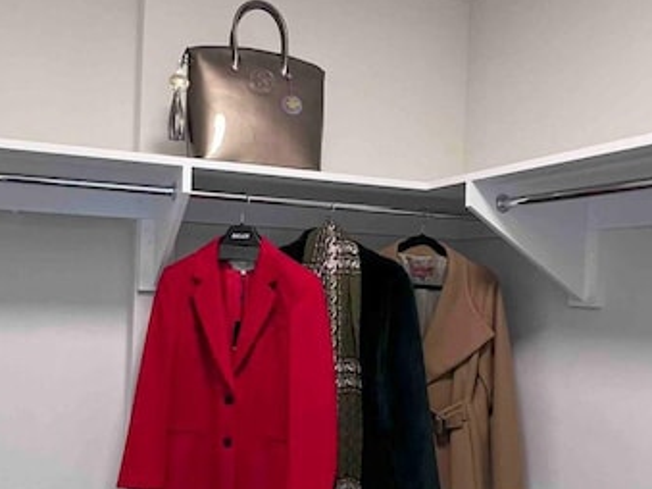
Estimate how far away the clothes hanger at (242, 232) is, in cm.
160.4
